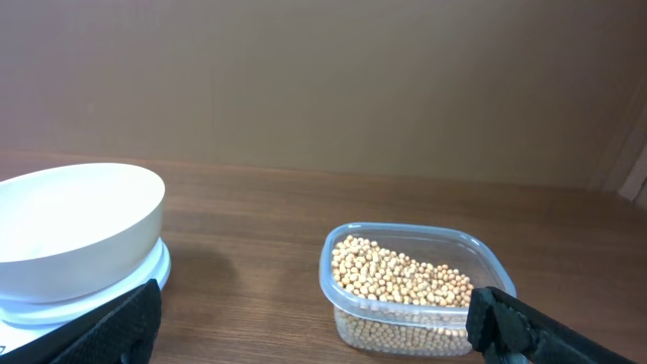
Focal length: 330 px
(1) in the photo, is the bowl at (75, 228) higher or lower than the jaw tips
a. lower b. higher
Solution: b
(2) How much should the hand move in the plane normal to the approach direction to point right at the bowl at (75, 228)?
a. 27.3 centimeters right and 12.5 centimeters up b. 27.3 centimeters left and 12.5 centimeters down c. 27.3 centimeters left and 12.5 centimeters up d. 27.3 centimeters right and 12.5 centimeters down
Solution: b
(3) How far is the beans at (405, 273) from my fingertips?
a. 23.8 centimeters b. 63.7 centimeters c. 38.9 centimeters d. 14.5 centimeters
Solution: a
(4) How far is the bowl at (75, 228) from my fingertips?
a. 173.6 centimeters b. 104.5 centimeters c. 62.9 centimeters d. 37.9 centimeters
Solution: d
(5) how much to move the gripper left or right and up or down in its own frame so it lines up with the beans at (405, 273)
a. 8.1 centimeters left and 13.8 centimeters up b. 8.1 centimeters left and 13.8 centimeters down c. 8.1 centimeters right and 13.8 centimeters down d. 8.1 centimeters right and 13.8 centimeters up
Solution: c
